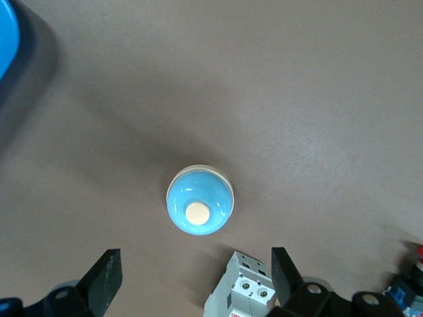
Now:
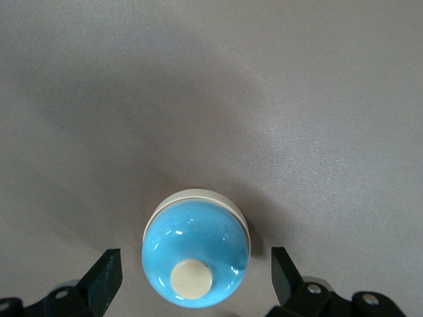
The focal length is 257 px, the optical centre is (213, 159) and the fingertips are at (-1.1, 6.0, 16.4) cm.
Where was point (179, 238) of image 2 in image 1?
[189, 192]
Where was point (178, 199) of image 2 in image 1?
[187, 170]
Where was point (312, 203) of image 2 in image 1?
[272, 169]
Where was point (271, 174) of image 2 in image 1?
[245, 152]
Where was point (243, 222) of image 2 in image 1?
[229, 183]
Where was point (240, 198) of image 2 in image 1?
[226, 168]
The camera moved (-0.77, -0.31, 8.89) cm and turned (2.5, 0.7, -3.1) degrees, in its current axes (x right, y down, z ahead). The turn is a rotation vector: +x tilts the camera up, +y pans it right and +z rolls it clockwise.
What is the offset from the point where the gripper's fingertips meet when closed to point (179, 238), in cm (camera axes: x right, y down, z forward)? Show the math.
Same point in image 1: (189, 192)
Lens distortion: small
Without the rotation = (189, 192) rotated by (-2.5, -0.7, 3.1) degrees = (184, 202)
Disparity in y = 202 - 238 = -36 px
Pixels from centre = 202 - 159 = 43 px
Depth = (focal length * move down - pixels from centre * move ahead) / disparity = (257 * (-0.31) - 43 * 8.89) / (-36) = (-79.67 - 382.27) / (-36) = -461.94 / (-36) = 12.8 cm
Right of the camera = (x - centre x) * depth / focal length = (179 - 213) * 12.8 / 257 = -1.7 cm
Down from the camera = (y - centre y) * depth / focal length = (238 - 159) * 12.8 / 257 = 3.9 cm
From the fingertips = (right, down, depth) - fingertips = (-1.7, 3.9, 12.8) - (-1.1, 6.0, 16.4) = (-0.6, -2.1, -3.6) cm
Between the fingers? no
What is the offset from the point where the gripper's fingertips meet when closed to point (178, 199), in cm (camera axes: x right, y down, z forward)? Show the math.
Same point in image 1: (187, 170)
Lens distortion: small
Without the rotation = (187, 170) rotated by (-2.5, -0.7, 3.1) degrees = (183, 180)
Disparity in y = 180 - 199 = -19 px
Pixels from centre = 180 - 159 = 21 px
Depth = (focal length * move down - pixels from centre * move ahead) / disparity = (257 * (-0.31) - 21 * 8.89) / (-19) = (-79.67 - 186.69) / (-19) = -266.36 / (-19) = 14.0 cm
Right of the camera = (x - centre x) * depth / focal length = (178 - 213) * 14.0 / 257 = -1.9 cm
Down from the camera = (y - centre y) * depth / focal length = (199 - 159) * 14.0 / 257 = 2.2 cm
From the fingertips = (right, down, depth) - fingertips = (-1.9, 2.2, 14.0) - (-1.1, 6.0, 16.4) = (-0.8, -3.8, -2.4) cm
Between the fingers? no
